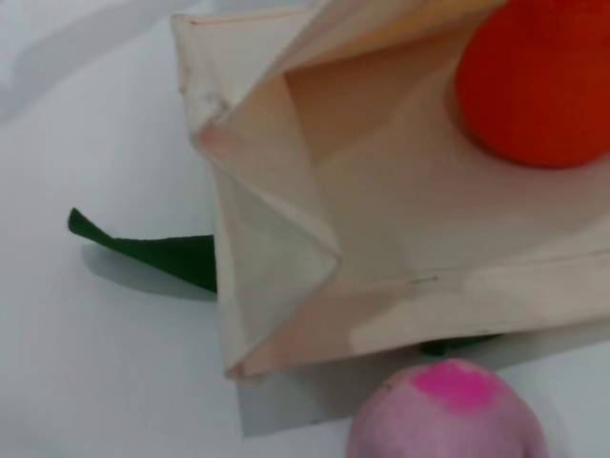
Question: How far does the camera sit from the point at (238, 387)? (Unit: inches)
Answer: 9.7 inches

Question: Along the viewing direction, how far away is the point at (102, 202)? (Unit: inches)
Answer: 12.1 inches

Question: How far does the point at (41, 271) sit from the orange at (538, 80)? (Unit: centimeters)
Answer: 25.2 centimeters

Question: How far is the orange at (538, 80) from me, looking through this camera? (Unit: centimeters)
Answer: 25.6 centimeters

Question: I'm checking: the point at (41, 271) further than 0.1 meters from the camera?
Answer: yes

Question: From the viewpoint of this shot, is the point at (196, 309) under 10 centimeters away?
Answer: no

